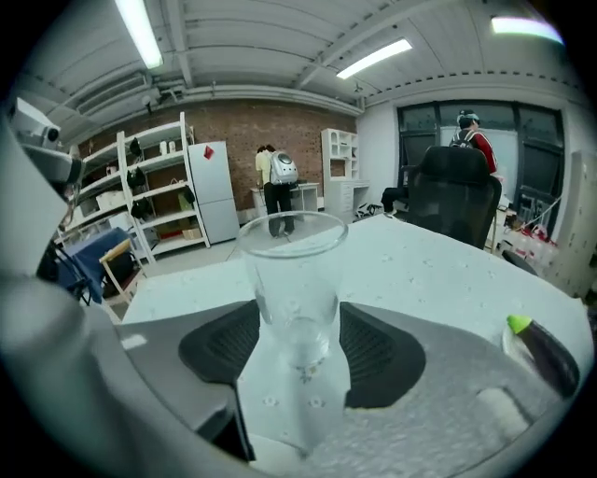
What's the distance to the surface at (401, 235) from the camera position? Tell me briefly.
Answer:
Estimated at 0.31 meters.
How far away from the viewer does the surface at (410, 234) sit? Tell me briefly.
Answer:
Roughly 0.31 meters.
For this image, determine the depth of the surface at (362, 206). Tell me briefly.
Answer:
About 2.78 meters from the camera.
At what distance from the camera does the surface at (359, 230) appear? Tell me briefly.
Answer:
0.36 meters, roughly.
Tell me the distance between the surface at (362, 206) and the surface at (256, 132). Answer in a sentence.
Answer:
It's about 2.56 meters.
Checking: how far is the surface at (385, 199) from my camera right now? Answer in a sentence.
Answer:
It's 2.60 meters away.
So how far away from us is the surface at (256, 132) in this picture? Tell me briefly.
Answer:
2.22 meters, roughly.
Guess how far the surface at (303, 108) is from the lens. Answer in a sentence.
Answer:
Its depth is about 2.42 meters.
